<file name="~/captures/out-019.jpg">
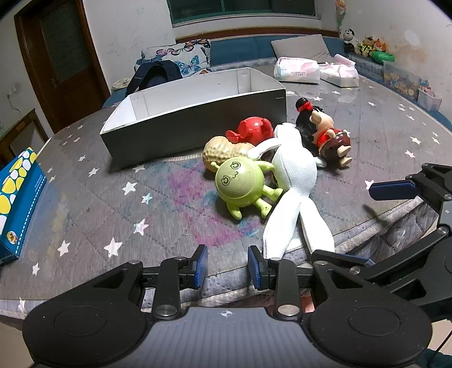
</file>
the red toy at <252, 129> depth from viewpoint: 258 millimetres
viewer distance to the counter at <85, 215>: 258 millimetres
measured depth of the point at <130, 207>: 258 millimetres
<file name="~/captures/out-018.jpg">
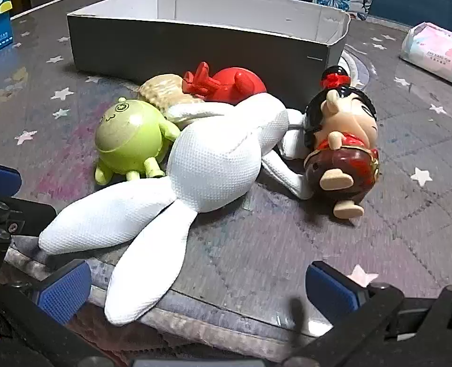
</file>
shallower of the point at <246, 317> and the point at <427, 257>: The point at <246, 317>
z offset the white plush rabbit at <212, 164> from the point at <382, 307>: 121 millimetres
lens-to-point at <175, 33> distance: 294 millimetres
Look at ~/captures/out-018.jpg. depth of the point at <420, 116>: 347 millimetres
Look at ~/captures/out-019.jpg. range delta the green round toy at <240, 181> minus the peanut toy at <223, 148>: -48 millimetres
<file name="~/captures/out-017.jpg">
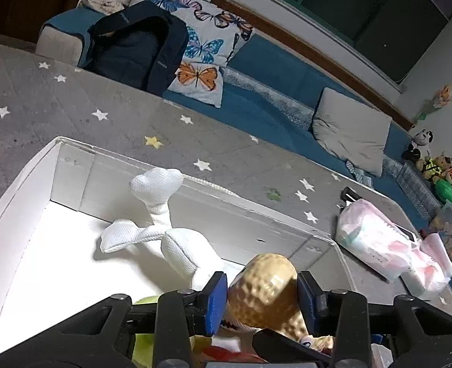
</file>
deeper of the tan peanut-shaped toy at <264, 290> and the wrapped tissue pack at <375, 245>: The wrapped tissue pack
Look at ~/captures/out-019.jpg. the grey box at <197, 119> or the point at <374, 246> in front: The point at <374, 246>
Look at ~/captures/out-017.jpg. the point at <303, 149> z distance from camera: 1581 millimetres
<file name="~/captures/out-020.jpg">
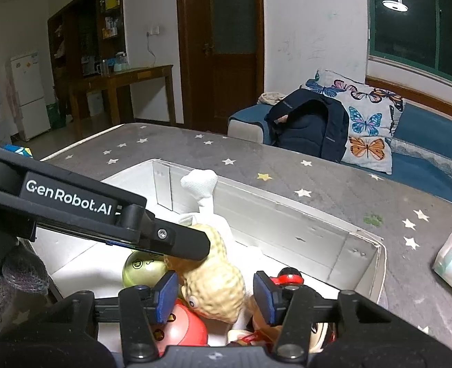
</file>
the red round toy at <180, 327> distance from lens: 129 millimetres
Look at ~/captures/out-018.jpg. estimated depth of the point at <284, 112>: 249 millimetres
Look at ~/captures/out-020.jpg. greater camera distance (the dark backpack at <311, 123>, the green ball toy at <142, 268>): The dark backpack
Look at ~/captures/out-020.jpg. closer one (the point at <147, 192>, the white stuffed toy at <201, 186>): The white stuffed toy at <201, 186>
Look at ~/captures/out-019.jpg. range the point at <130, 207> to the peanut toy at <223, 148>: 143 millimetres
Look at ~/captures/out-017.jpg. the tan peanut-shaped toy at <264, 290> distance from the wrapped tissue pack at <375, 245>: 323 millimetres
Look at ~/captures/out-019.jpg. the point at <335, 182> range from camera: 248 millimetres
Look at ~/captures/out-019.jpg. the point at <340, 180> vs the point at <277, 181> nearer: The point at <277, 181>
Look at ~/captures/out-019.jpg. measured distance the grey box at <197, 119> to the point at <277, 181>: 142 millimetres
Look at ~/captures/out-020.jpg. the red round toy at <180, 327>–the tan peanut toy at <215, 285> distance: 32 millimetres
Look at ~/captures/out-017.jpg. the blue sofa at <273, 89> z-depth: 1804 millimetres
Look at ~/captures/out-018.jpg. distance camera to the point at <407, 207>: 242 millimetres
